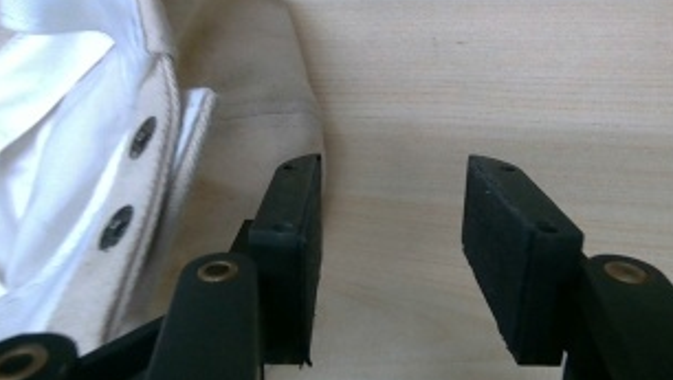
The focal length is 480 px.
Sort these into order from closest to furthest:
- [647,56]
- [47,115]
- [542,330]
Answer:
[542,330], [647,56], [47,115]

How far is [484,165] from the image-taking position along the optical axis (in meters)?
0.10

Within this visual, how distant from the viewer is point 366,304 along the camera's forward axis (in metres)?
0.18

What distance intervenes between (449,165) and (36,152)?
0.18 meters

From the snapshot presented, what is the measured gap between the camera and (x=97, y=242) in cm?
8.1

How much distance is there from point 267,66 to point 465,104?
0.248 ft

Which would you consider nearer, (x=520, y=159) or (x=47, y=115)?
(x=520, y=159)

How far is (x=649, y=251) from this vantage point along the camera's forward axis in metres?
0.16

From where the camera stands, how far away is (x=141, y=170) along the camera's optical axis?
0.08 m

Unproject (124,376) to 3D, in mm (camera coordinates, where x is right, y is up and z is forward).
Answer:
(-28, -24, 65)

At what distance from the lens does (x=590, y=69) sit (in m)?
0.17

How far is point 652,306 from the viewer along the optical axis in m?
0.06

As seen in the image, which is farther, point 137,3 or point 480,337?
point 480,337

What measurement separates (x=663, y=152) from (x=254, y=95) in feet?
0.46

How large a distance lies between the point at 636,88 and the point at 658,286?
0.13 m

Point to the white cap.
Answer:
[84,119]

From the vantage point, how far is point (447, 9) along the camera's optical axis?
0.600 ft

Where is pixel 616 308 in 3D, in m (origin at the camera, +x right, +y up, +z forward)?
(0.036, -0.015, 0.061)
